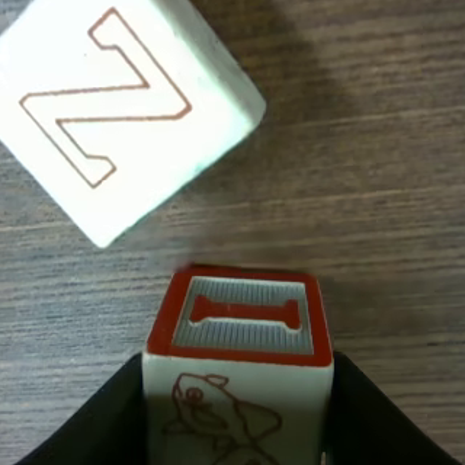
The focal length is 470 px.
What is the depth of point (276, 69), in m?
0.09
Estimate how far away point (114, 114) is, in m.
0.06
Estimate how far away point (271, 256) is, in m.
0.10
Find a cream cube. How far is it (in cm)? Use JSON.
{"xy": [111, 90], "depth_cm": 6.1}
